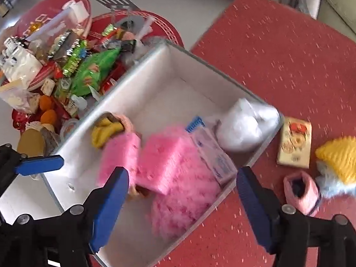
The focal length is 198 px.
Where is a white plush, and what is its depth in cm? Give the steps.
Position in the image: (241, 128)
Endpoints: (229, 109), (263, 142)
Span in the image = √((263 − 229)² + (142 − 109)²) = 47 px
True span ≈ 5.5 cm
Depth = focal length × true span ÷ span in the image = 198 × 5.5 ÷ 47 = 23.2 cm
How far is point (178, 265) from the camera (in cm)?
24.8
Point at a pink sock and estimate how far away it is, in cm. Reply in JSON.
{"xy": [300, 192], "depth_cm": 21.7}
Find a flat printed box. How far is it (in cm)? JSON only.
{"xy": [294, 143], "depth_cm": 26.9}
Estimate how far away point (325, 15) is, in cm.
64.9
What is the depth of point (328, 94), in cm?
31.0
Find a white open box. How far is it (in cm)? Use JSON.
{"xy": [174, 64], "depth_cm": 33.5}
